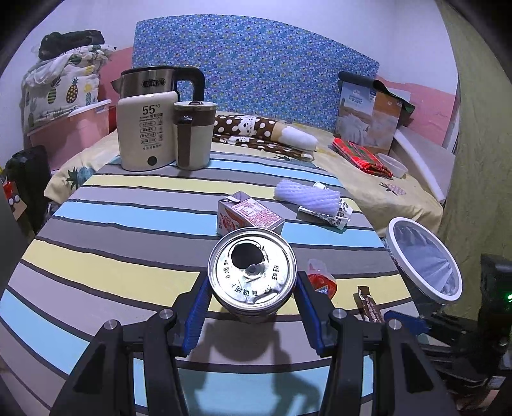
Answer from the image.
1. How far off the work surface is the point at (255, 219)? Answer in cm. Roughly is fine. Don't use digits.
Five centimetres
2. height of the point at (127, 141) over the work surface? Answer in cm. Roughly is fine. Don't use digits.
Seven centimetres
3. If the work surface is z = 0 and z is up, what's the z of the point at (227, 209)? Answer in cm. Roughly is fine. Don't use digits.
Five centimetres
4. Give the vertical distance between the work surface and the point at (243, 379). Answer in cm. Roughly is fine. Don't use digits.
Zero centimetres
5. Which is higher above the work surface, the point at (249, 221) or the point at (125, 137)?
The point at (125, 137)
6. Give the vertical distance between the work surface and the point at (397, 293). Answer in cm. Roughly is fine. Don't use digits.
Zero centimetres
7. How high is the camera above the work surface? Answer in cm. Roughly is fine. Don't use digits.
Seventeen centimetres
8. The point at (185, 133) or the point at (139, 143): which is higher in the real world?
The point at (185, 133)
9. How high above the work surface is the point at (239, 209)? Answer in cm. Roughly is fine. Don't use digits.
Five centimetres
